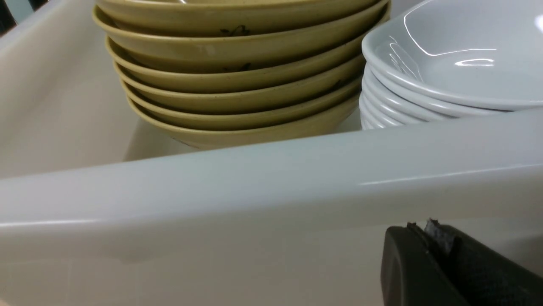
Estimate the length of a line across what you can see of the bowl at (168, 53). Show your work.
Physical size ≈ 14.6 cm
Opposite edges: (113, 40), (356, 35)
Apparent size = sqrt((356 - 113)^2 + (40 - 35)^2) = 243 px
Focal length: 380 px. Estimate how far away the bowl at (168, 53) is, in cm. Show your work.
Depth = focal length * physical size / apparent size = 380 * 14.6 / 243 = 22.8 cm
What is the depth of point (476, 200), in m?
0.116
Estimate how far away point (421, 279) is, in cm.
8.8
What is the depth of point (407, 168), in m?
0.115
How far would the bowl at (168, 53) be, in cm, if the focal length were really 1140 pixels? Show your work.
Depth = focal length * physical size / apparent size = 1140 * 14.6 / 243 = 68.5 cm
